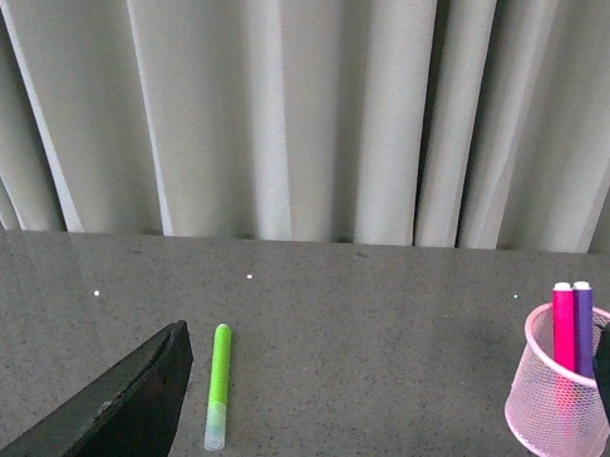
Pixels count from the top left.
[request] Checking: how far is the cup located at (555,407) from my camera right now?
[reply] 371 millimeters.
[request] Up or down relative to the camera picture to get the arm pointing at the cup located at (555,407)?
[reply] Down.
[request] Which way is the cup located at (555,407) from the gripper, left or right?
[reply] Right.
